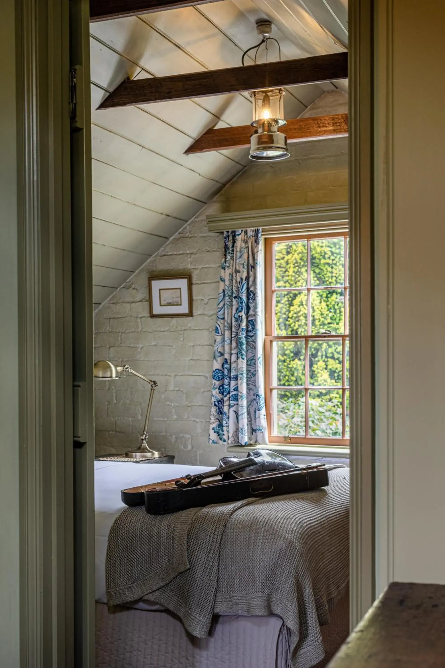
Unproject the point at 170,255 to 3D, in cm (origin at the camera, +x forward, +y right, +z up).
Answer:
(505, -40, 60)

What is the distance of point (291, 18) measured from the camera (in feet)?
11.0

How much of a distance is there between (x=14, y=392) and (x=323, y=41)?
2792 millimetres

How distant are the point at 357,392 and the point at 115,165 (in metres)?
3.04

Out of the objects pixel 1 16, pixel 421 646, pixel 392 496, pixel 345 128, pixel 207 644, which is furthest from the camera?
pixel 345 128

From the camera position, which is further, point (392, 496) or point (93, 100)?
point (93, 100)

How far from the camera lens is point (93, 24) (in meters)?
2.94

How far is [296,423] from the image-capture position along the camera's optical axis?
4.74 meters

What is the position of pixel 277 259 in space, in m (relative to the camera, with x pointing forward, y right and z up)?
(4.86, 0.41, 0.55)

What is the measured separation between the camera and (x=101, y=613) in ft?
7.43

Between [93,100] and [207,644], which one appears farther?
[93,100]

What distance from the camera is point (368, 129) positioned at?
1.23m

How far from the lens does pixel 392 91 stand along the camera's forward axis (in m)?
1.16

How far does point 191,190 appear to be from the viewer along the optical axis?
15.3 ft

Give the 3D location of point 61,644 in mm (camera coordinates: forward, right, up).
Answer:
(1532, -373, -718)

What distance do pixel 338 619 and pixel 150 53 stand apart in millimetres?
2705

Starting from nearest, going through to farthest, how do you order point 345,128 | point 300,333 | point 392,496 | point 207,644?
point 392,496 < point 207,644 < point 345,128 < point 300,333

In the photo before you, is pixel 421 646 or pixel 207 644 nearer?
pixel 421 646

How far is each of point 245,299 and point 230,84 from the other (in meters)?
1.77

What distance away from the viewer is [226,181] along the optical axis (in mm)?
4910

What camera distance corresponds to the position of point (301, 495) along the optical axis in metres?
2.56

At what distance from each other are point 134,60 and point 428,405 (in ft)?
8.89

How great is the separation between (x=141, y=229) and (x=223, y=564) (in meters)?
3.01
